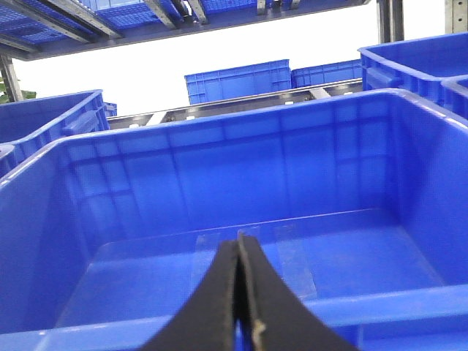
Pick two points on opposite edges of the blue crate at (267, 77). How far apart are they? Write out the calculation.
Real size ≈ 38.5 cm
Opposite edges: (187, 90), (290, 73)
Size in the image = sqrt((290 - 187)^2 + (90 - 73)^2) = 104 px
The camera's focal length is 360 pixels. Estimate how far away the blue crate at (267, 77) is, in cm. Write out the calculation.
Distance = focal length * real size / size in the image = 360 * 38.5 / 104 = 133.3 cm
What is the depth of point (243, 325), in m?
0.097
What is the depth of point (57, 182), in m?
0.417
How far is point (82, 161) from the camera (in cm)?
44.7
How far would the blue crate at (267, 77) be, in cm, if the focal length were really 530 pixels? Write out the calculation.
Distance = focal length * real size / size in the image = 530 * 38.5 / 104 = 196.2 cm
